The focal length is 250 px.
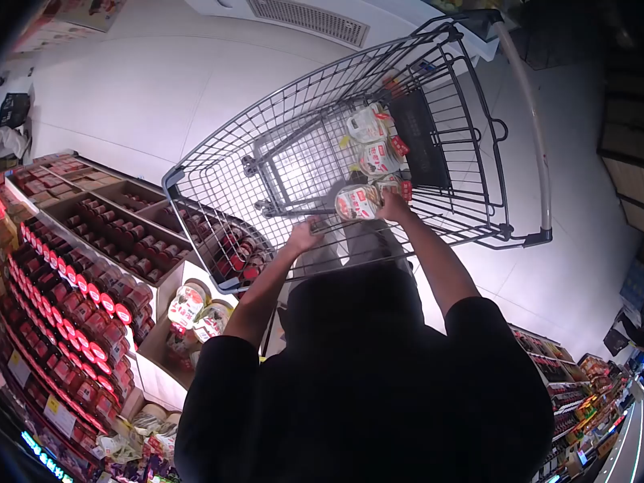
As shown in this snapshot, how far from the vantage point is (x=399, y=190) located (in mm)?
707

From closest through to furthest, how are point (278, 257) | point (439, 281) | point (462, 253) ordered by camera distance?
point (439, 281) → point (278, 257) → point (462, 253)

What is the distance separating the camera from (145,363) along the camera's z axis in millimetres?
543

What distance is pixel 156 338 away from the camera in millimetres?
644

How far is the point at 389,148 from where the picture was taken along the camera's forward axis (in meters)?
0.662

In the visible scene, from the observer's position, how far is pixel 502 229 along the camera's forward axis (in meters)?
0.443

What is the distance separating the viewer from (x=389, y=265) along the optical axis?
0.577m

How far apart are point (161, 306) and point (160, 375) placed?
0.758 feet

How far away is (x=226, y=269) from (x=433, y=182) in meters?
0.638

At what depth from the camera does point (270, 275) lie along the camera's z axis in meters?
0.514

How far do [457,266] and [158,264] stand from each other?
96.7 centimetres

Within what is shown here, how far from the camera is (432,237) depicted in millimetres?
470

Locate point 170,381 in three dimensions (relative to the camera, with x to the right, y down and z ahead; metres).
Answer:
(-0.459, 0.410, 0.552)

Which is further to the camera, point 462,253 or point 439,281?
point 462,253

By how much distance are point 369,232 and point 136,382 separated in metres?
0.948

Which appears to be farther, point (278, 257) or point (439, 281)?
point (278, 257)

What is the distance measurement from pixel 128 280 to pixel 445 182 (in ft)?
3.073

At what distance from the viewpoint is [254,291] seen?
1.551 feet

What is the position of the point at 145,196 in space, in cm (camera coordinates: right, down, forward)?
(-100.9, -26.7, 114.2)

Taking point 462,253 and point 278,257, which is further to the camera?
point 462,253

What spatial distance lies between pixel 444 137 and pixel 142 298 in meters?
0.899

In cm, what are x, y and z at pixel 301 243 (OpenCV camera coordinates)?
(-5.1, 0.4, 61.4)

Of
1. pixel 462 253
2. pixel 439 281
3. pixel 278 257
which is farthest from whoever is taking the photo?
pixel 462 253
